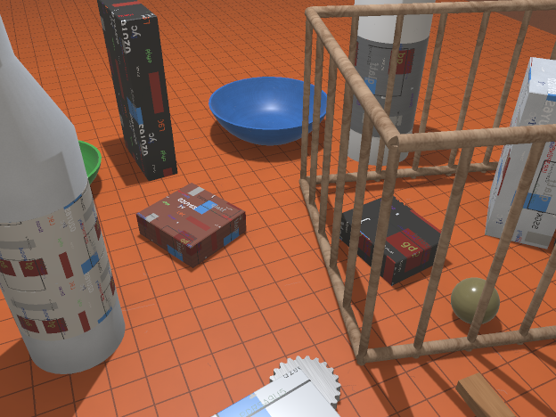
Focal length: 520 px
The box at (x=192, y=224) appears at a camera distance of 0.518 m.
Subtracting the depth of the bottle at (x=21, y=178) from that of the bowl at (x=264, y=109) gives 0.454 m.
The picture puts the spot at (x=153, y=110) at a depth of 0.580 m.
